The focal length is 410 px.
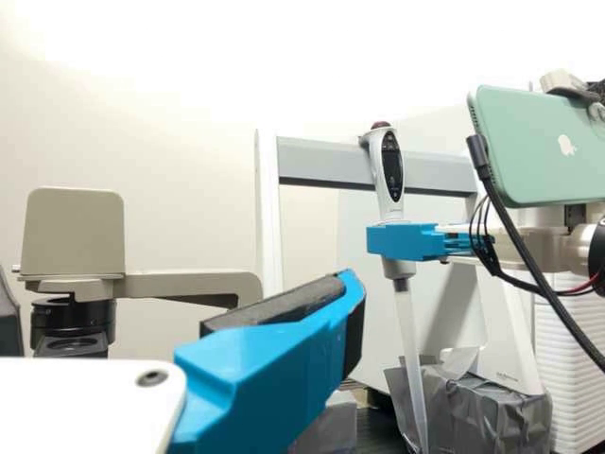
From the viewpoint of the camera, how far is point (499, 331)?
1.514 ft

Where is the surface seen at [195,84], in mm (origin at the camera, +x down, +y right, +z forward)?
(-388, -292, 1128)

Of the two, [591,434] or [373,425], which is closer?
[591,434]

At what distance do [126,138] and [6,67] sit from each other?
30.7cm

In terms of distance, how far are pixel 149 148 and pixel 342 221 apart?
2.000 feet

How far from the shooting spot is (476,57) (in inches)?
41.09

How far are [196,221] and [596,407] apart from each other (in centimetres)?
90.7

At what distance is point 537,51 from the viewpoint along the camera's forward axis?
91.6cm

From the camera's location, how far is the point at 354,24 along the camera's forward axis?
1286 millimetres

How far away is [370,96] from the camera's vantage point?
1.276 metres

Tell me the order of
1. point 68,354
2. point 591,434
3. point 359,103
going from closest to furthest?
point 68,354 < point 591,434 < point 359,103

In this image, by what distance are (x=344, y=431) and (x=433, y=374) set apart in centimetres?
16.9

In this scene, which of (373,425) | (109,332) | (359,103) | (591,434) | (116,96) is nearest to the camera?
(109,332)

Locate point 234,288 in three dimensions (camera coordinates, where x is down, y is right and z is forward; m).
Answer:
(0.055, -0.060, 0.366)

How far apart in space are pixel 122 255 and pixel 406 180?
312 mm

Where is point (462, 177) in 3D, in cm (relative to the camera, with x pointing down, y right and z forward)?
(-6.1, 19.5, 50.7)

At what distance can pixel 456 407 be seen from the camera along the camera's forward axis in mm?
455

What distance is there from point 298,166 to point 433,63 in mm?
956

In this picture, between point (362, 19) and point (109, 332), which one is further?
point (362, 19)

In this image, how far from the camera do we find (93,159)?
103.6 cm

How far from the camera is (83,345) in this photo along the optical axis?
288mm

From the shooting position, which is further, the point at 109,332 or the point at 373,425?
the point at 373,425

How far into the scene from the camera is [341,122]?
124.6 cm
